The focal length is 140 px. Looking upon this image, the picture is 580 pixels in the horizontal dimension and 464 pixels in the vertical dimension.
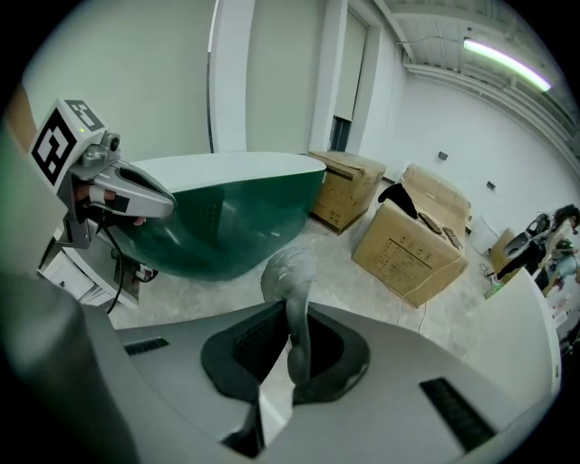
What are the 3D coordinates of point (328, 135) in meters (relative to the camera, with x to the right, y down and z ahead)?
(0.377, -0.982, 1.205)

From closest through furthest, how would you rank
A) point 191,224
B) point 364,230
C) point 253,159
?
point 191,224 < point 253,159 < point 364,230

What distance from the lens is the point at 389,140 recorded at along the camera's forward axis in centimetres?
203.1

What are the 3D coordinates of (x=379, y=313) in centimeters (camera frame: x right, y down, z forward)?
(47.9, 44.3, 61.0)

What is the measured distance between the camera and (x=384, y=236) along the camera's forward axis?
646 millimetres

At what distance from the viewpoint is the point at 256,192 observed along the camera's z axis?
434 millimetres

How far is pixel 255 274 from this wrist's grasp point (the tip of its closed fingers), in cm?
70.3

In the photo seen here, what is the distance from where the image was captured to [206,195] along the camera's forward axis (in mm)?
309

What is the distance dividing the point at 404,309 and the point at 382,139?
2.61 meters

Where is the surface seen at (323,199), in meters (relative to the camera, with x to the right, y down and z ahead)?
(0.248, -0.245, 1.015)

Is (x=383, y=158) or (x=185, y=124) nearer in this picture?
(x=185, y=124)

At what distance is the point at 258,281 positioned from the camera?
0.72 m

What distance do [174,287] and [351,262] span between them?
1.11 m

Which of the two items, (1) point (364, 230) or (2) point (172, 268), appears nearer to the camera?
(2) point (172, 268)

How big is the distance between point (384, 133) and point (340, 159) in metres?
1.98

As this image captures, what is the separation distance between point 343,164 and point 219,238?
821 mm

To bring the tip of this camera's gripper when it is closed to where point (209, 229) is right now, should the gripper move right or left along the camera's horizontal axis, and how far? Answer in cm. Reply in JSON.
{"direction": "left", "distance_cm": 24.3}

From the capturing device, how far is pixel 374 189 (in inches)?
45.16

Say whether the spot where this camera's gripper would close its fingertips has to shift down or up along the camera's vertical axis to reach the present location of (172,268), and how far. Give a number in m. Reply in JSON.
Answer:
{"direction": "down", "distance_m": 0.079}

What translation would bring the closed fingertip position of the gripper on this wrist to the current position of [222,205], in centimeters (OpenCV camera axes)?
(-19.0, -13.0, 25.9)

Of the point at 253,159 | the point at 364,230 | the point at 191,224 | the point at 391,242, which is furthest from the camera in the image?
the point at 364,230

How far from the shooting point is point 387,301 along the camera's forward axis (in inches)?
25.96

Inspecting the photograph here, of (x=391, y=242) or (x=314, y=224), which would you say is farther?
(x=314, y=224)

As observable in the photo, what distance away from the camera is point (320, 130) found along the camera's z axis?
1.17 m

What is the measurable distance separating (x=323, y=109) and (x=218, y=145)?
40.31 inches

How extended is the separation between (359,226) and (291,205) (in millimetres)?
831

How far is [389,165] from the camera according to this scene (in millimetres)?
2355
